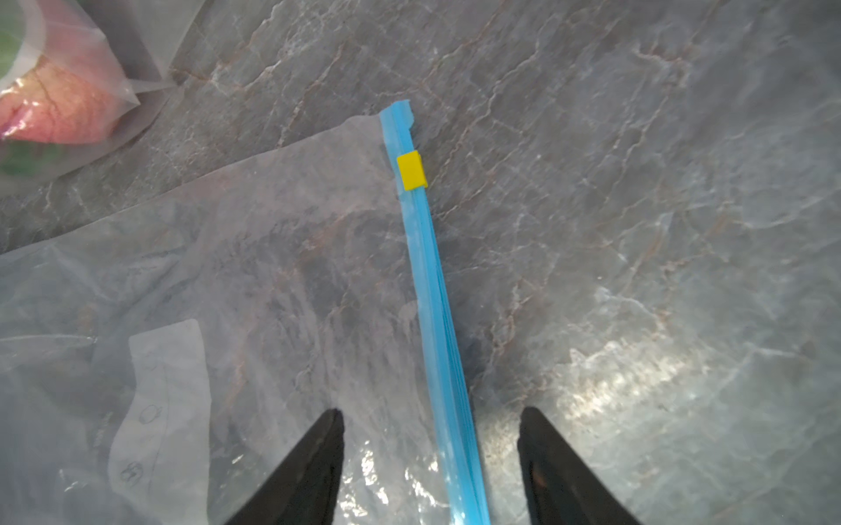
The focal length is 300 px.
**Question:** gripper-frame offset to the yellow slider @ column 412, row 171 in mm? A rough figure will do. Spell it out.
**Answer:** left five millimetres, up sixty-two millimetres, forward sixty-six millimetres

